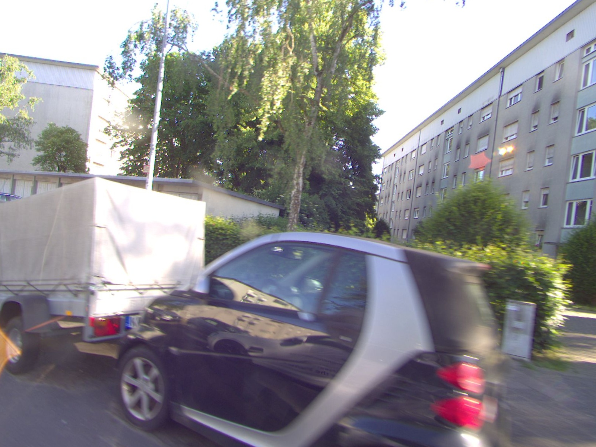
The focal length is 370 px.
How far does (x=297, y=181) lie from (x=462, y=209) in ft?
22.3

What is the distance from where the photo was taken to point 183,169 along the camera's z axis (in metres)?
34.2

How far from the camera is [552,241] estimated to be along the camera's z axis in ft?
74.5

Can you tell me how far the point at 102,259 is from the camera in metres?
3.00

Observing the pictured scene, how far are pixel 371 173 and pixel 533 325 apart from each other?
27905mm

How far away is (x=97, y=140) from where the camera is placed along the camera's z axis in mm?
43520

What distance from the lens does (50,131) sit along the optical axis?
1323 inches

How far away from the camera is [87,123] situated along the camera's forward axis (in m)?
41.8

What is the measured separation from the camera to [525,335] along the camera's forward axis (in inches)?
200

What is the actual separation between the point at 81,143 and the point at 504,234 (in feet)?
125

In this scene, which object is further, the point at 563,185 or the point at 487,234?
the point at 563,185

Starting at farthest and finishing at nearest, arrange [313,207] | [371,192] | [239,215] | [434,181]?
[434,181]
[371,192]
[313,207]
[239,215]

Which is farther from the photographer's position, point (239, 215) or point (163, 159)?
point (163, 159)

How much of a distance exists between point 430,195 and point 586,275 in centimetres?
3203

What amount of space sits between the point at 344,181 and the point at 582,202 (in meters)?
14.2

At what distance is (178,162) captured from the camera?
109ft

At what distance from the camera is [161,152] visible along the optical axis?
31.3m

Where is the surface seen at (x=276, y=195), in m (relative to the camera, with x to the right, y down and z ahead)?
(-1.28, -1.58, 21.53)

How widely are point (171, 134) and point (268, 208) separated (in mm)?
14001

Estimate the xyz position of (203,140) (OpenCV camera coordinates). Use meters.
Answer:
(-8.19, -6.89, 31.97)

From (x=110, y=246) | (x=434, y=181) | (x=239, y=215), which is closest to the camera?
(x=110, y=246)

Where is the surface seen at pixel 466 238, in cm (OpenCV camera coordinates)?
(298, 27, 656)

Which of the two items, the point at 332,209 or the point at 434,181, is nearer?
the point at 332,209
